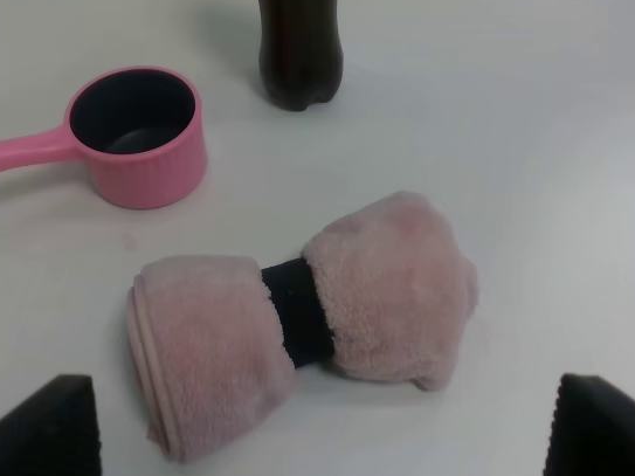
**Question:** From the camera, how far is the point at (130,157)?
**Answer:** 17.6 in.

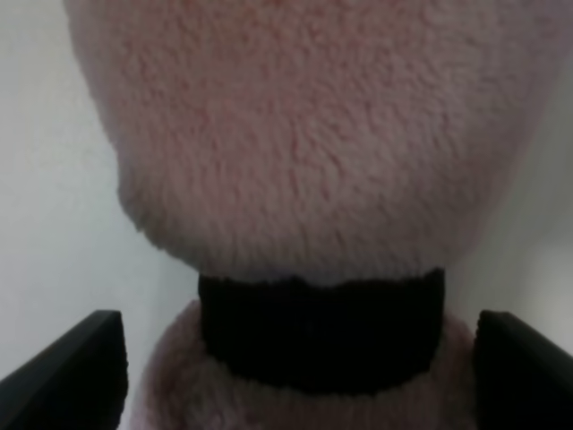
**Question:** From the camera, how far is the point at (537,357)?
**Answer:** 3.6 in.

